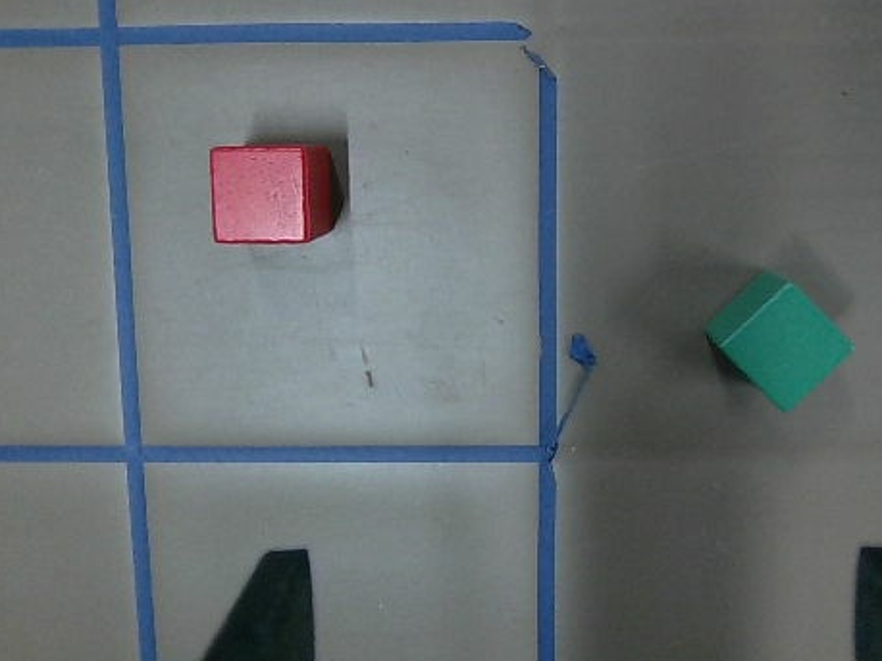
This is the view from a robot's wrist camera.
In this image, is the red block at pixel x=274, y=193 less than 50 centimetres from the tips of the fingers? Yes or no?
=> yes
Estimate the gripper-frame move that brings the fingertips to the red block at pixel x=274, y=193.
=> left by 13.7 centimetres / up by 5.1 centimetres / forward by 29.1 centimetres
